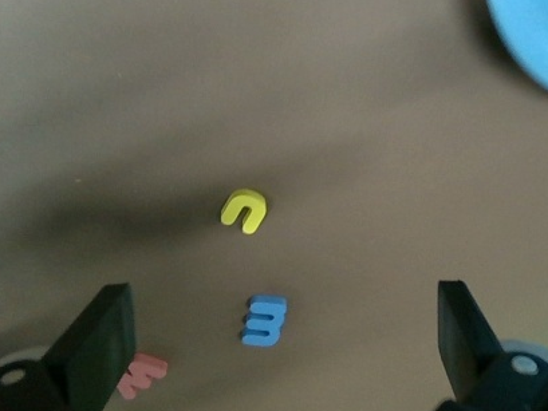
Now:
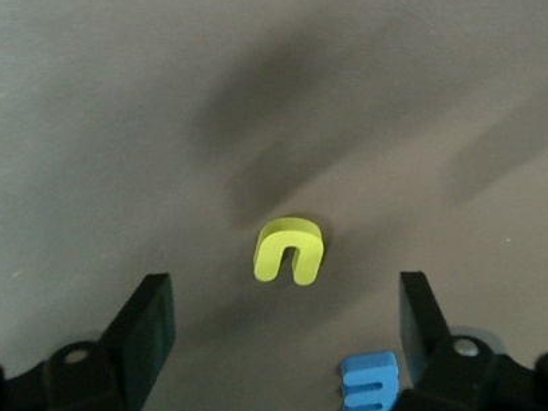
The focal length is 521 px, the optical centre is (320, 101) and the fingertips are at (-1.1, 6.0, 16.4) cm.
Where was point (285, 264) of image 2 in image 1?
[240, 217]
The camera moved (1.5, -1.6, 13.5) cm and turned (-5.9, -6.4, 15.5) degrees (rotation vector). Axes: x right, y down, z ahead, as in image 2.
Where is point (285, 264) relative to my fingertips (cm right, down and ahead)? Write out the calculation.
In image 1: (240, 217)
Lens distortion: small
Without the rotation = (240, 217) rotated by (5.9, 6.4, -15.5) degrees = (325, 171)
Shift in y = 171 - 264 = -93 px
Pixels from centre = 171 - 101 = 70 px
Depth = (focal length · move down - pixels from centre · move ahead) / shift = (521 · (-1.6) - 70 · 13.5) / (-93) = (-833.6 - 945) / (-93) = -1778.6 / (-93) = 19.1 cm
Right of the camera = (x - centre x) · depth / focal length = (285 - 320) · 19.1 / 521 = -1.3 cm
Down from the camera = (y - centre y) · depth / focal length = (264 - 101) · 19.1 / 521 = 6.0 cm
From the fingertips = (right, down, depth) - fingertips = (-1.3, 6.0, 19.1) - (-1.1, 6.0, 16.4) = (-0.2, 0.0, 2.7) cm
Between the fingers? no
